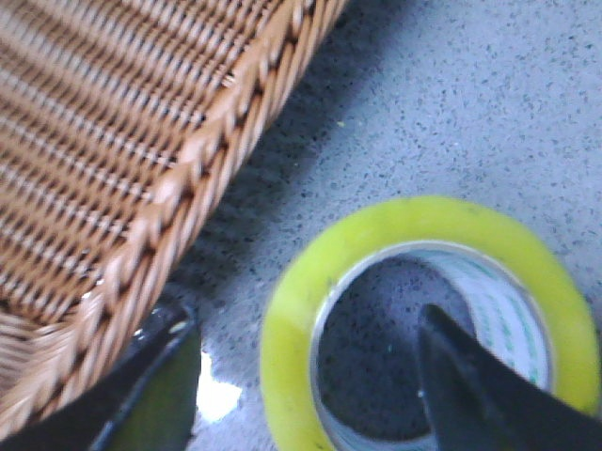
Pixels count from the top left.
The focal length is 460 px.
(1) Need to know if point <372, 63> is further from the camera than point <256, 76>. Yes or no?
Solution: Yes
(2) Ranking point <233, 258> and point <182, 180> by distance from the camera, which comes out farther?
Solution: Point <233, 258>
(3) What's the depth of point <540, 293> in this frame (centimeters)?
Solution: 16.0 centimetres
